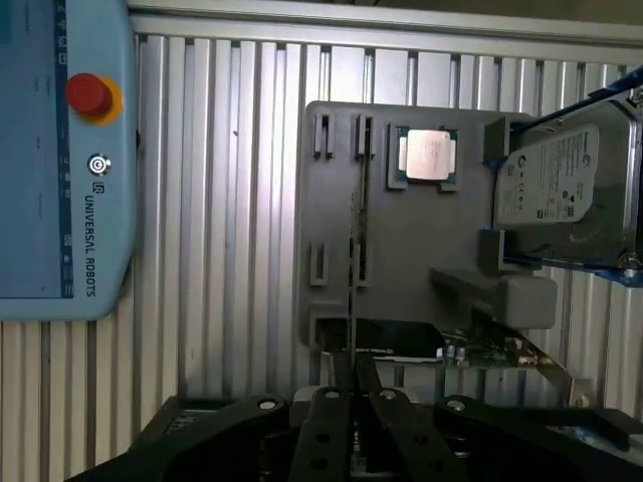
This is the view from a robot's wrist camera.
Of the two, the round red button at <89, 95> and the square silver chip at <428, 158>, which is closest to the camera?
the round red button
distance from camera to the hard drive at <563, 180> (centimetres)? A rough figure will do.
roughly 26 centimetres
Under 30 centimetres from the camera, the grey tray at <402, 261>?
no
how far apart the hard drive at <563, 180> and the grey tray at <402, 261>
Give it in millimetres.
roughly 141 millimetres
